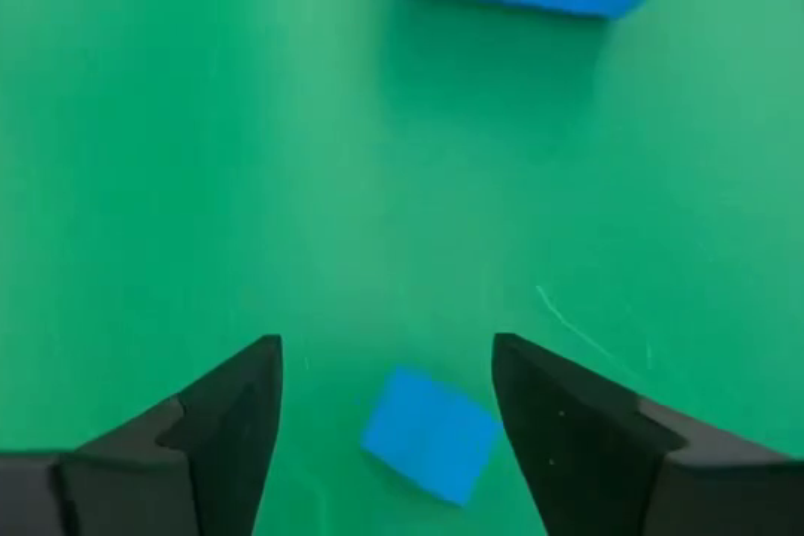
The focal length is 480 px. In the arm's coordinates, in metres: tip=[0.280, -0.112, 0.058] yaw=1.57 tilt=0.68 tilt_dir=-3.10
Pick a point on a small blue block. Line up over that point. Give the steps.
Small blue block: pixel (428, 436)
Where the gripper would land: (373, 379)
Offset right in the image: about 0.017 m
Offset up in the image: about -0.019 m
Image right, in the arm's axes = (cos(yaw), sin(yaw)) = (cos(1.57), sin(1.57)) = (0.001, 1.000)
Image up, in the arm's axes = (-sin(yaw), cos(yaw)) = (-1.000, 0.001)
Move = offset right * image right + offset up * image up = 0.017 * (0.001, 1.000) + (-0.019) * (-1.000, 0.001) = (0.019, 0.017) m
New position = tip + move = (0.280, -0.112) + (0.019, 0.017) = (0.299, -0.095) m
Distance to move = sqrt(0.019^2 + 0.017^2) = 0.025 m
Lined up already (within 0.02 m)? 0.025 >= 0.02, so no
